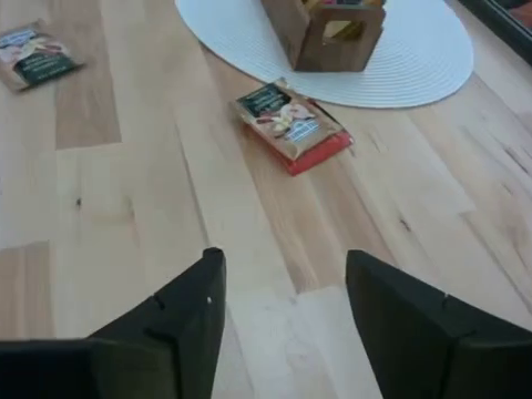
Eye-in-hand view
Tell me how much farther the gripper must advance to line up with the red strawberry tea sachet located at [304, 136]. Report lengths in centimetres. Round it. It's 19 centimetres.
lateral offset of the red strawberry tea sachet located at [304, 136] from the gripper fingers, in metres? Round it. Best guess: 0.03 metres right.
